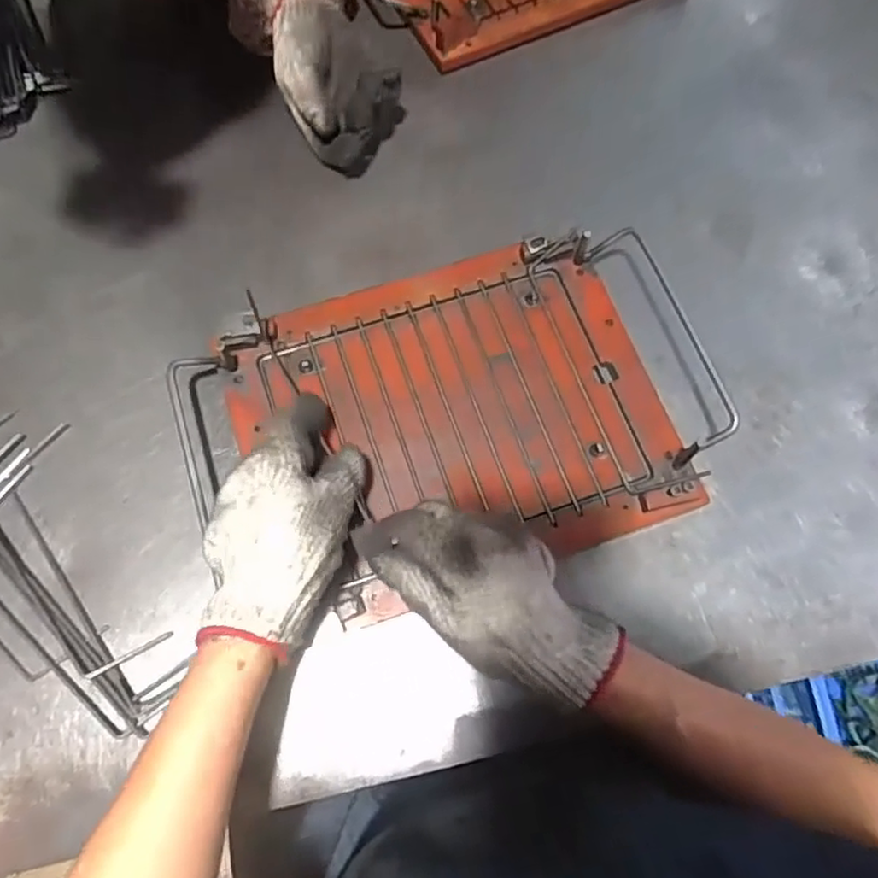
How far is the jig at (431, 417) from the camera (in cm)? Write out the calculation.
Endpoints: (237, 448), (629, 335)
True size ≈ 29.6 cm
Size in pixels = √((629 - 237)² + (448 - 335)²) = 408 px
Focal length ≈ 660 px
Depth = focal length × true size / size in pixels = 660 × 29.6 / 408 = 47.9 cm
